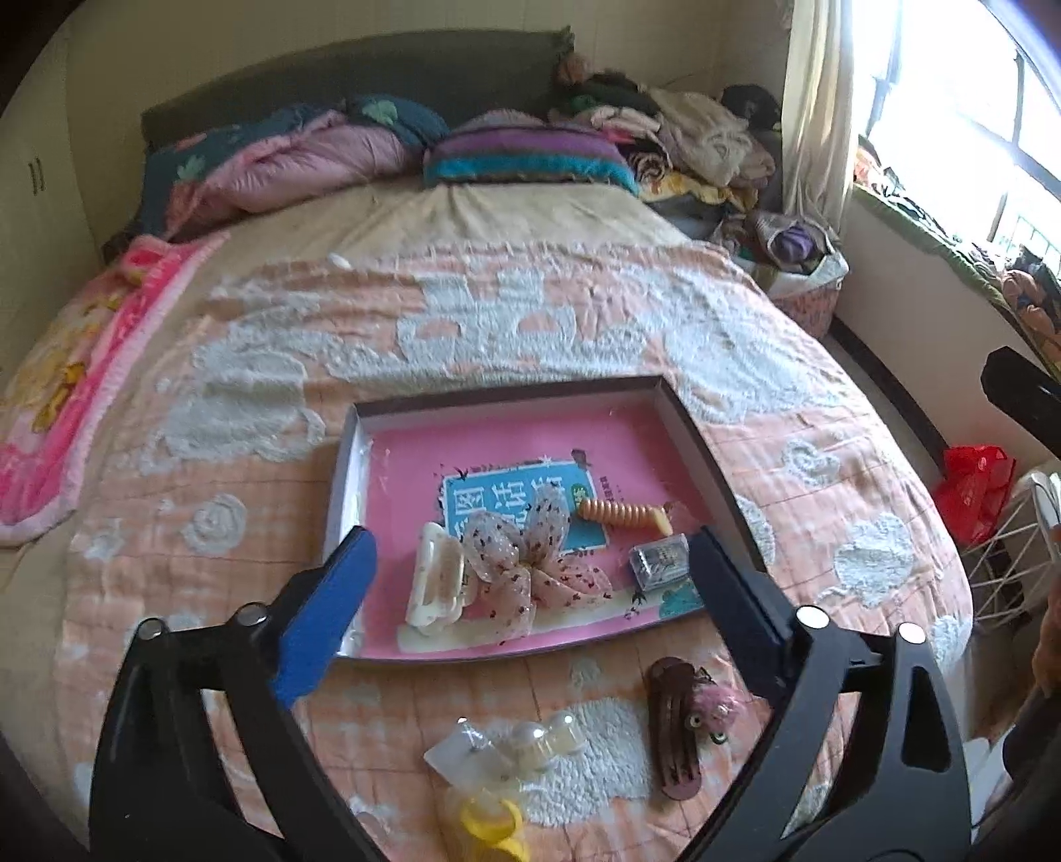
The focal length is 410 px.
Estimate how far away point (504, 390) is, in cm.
37.4
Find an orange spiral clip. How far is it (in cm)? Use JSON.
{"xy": [609, 513], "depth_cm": 30.4}
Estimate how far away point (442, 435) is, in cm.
37.0
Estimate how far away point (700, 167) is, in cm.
131.4
